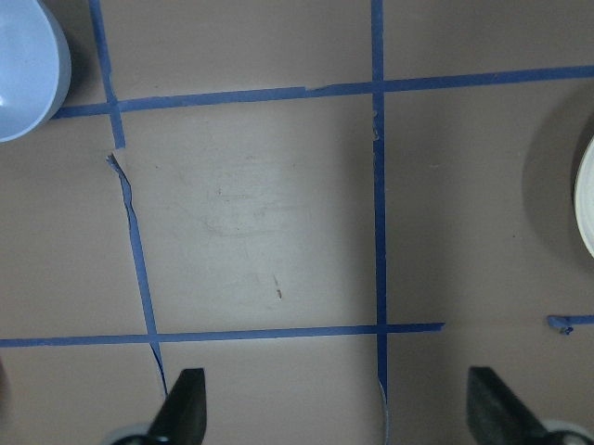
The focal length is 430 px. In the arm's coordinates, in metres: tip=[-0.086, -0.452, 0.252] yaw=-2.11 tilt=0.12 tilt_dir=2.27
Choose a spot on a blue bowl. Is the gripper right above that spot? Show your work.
Blue bowl: pixel (22, 65)
Spot straight below the gripper: (324, 221)
Error right in the image ≈ -0.270 m
Error up in the image ≈ 0.152 m
Image right, in the arm's axes = (cos(yaw), sin(yaw)) = (cos(-2.11), sin(-2.11)) = (-0.513, -0.858)
Image up, in the arm's axes = (-sin(yaw), cos(yaw)) = (0.858, -0.513)
Move = error right × image right + error up × image up = -0.270 × (-0.513, -0.858) + 0.152 × (0.858, -0.513) = (0.269, 0.154) m
New position = tip + move = (-0.086, -0.452) + (0.269, 0.154) = (0.183, -0.298) m
Length of the move = √(0.269² + 0.154²) = 0.310 m
Lined up (within 0.02 m)? 0.310 ≥ 0.02, so no
